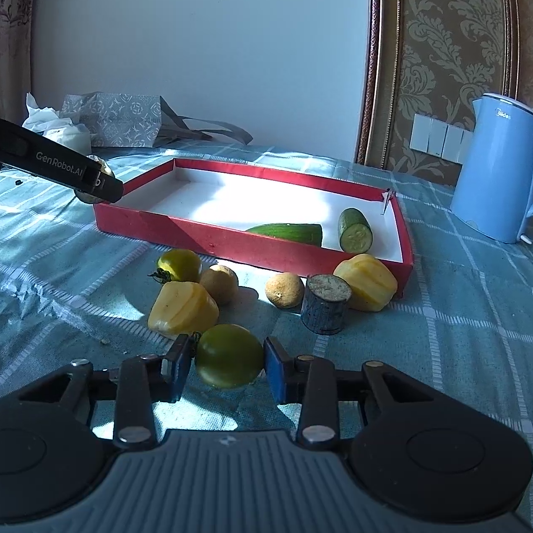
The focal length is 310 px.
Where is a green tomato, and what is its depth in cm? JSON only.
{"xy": [229, 356], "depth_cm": 12.5}
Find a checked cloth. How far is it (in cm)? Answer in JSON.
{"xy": [459, 323], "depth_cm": 21.6}
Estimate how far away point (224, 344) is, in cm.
12.7
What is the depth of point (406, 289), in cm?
25.6
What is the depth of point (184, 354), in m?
0.113
